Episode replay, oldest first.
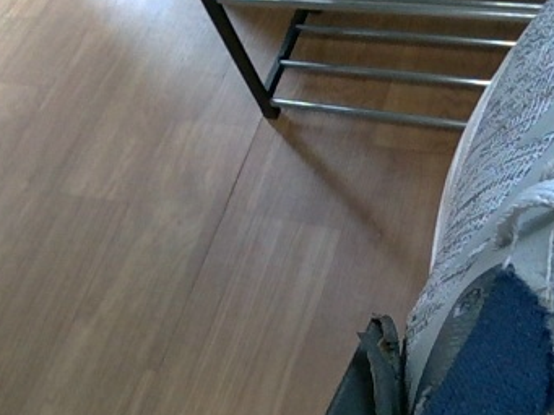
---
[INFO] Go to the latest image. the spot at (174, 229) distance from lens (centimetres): 74.2
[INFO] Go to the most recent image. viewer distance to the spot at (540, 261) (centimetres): 7.1
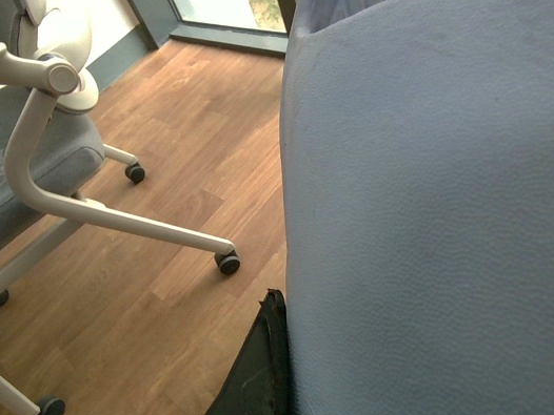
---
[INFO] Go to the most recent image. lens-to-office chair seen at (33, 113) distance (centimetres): 51.3
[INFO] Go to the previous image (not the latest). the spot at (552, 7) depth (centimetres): 13.6
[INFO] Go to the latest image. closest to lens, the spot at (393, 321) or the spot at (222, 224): spot at (393, 321)
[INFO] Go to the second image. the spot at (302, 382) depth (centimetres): 7.2
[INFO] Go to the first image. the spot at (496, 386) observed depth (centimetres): 6.4
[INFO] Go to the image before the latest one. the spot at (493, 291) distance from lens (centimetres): 7.0
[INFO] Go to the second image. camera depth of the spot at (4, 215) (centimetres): 57.1
